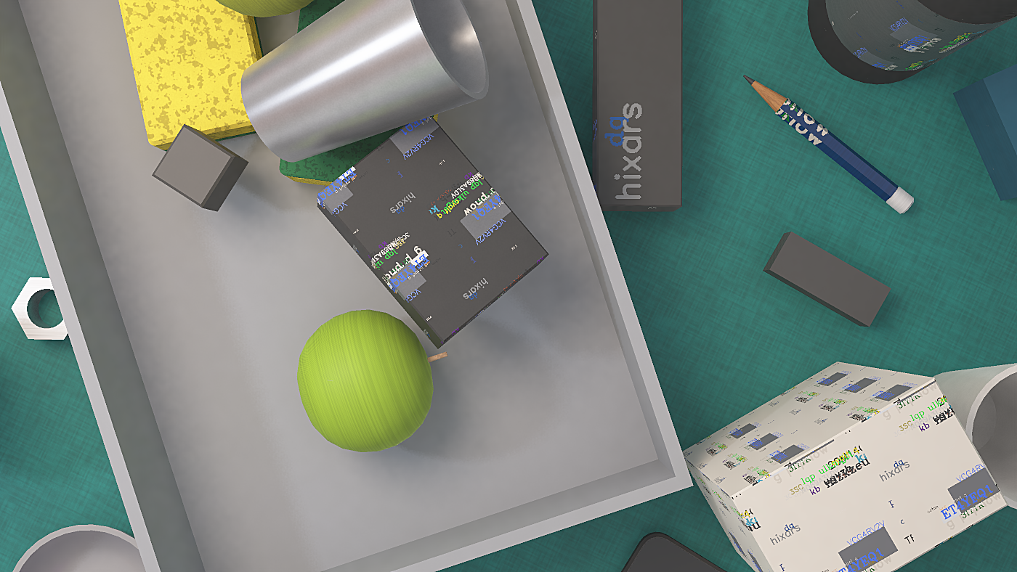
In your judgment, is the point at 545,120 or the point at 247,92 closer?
the point at 247,92

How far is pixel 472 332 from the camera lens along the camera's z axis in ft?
2.29

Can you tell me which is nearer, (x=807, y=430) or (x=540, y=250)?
(x=807, y=430)

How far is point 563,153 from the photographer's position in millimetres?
656

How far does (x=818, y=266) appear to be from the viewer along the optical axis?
68.5 centimetres

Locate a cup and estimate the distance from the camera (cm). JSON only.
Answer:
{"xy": [364, 74], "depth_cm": 58.8}

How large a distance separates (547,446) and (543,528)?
0.258 feet

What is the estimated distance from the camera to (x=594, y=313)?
700mm

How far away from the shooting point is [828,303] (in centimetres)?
68.5

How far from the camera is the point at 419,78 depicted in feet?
1.91

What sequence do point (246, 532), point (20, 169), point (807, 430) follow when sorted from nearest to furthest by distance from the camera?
point (807, 430), point (20, 169), point (246, 532)

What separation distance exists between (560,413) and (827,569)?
19.6 cm

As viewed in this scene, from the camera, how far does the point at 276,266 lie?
70.0cm

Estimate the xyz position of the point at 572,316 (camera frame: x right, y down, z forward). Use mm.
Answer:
(34, 16, 700)

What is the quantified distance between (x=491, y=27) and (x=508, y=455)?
0.23 metres

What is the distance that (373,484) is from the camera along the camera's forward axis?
2.291ft

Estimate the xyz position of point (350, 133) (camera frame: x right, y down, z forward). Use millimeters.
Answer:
(-74, -71, 615)

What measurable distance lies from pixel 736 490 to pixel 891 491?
63 mm
